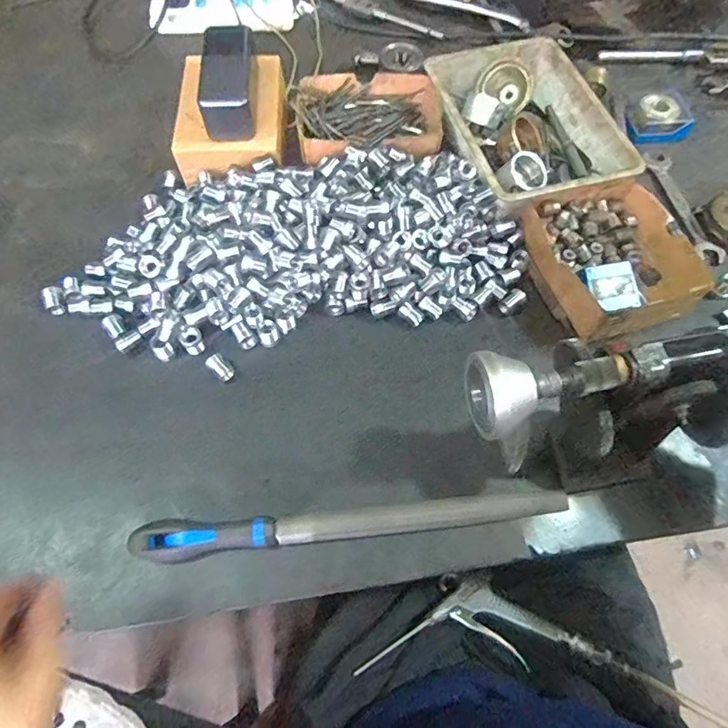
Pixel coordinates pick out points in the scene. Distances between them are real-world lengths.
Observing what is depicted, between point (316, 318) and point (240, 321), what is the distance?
7.7 centimetres

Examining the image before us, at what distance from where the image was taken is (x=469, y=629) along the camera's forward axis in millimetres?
496

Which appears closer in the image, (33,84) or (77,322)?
(77,322)

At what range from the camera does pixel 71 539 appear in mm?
414

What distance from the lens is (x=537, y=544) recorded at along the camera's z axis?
1.389 feet

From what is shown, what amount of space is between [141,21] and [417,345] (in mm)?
677

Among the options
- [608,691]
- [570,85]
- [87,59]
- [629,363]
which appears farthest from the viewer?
[87,59]

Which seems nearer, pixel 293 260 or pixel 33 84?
pixel 293 260

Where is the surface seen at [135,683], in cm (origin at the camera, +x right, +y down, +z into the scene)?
(-39.0, 54.7, 85.7)

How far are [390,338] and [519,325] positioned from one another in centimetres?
13.7

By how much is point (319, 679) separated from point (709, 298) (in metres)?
0.562

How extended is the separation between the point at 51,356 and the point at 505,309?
1.506 ft

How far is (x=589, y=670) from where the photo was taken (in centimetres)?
45.6

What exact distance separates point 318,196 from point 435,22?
1.539 feet

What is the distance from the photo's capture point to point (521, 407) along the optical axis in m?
0.289

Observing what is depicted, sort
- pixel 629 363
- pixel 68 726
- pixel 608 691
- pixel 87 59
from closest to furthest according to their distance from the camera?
pixel 629 363 → pixel 68 726 → pixel 608 691 → pixel 87 59

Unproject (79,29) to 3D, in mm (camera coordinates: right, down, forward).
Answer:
(-422, -497, 744)

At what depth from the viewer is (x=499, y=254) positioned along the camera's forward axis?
21.63 inches

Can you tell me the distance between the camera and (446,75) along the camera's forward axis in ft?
2.117

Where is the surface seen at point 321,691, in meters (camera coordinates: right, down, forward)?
(-0.040, 0.304, 0.464)

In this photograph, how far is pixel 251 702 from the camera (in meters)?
0.848

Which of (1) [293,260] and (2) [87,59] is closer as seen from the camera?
(1) [293,260]

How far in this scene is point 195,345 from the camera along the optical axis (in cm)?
49.3
